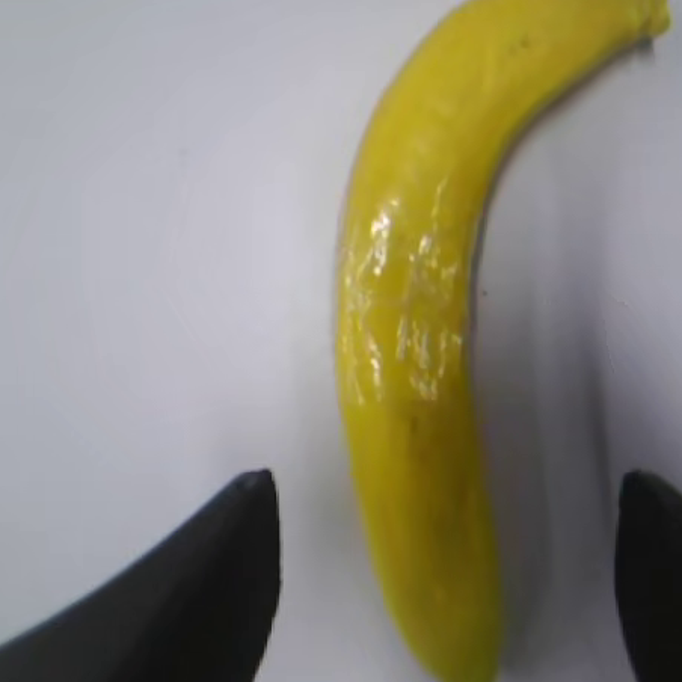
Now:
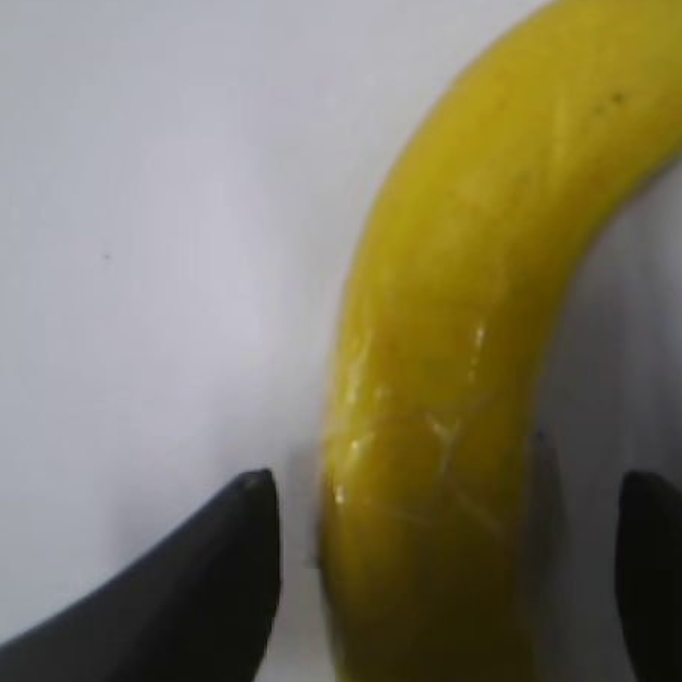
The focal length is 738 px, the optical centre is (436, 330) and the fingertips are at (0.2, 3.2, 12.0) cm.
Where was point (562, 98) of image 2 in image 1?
[490, 41]
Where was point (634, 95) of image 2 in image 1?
[535, 43]
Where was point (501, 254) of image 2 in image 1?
[454, 149]
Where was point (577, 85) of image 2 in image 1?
[499, 31]
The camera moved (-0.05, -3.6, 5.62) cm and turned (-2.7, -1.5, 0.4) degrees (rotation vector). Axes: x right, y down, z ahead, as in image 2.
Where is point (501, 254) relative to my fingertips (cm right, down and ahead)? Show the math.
Match in image 1: (454, 149)
Lens distortion: small
Corrected for the turn = (454, 149) rotated by (2.7, 1.5, -0.4) degrees = (472, 111)
Disparity in y = 111 - 254 = -143 px
Pixels from centre = 111 - 330 = -219 px
Depth = (focal length * move down - pixels from centre * move ahead) / disparity = (738 * (-3.6) - (-219) * 5.62) / (-143) = (-2656.8 - (-1230.78)) / (-143) = -1426.02 / (-143) = 10.0 cm
Right of the camera = (x - centre x) * depth / focal length = (501 - 436) * 10.0 / 738 = 0.9 cm
Down from the camera = (y - centre y) * depth / focal length = (254 - 330) * 10.0 / 738 = -1.0 cm
From the fingertips = (right, down, depth) - fingertips = (0.9, -1.0, 10.0) - (0.2, 3.2, 12.0) = (0.7, -4.2, -2.0) cm
Is that point where the fingertips would close? no
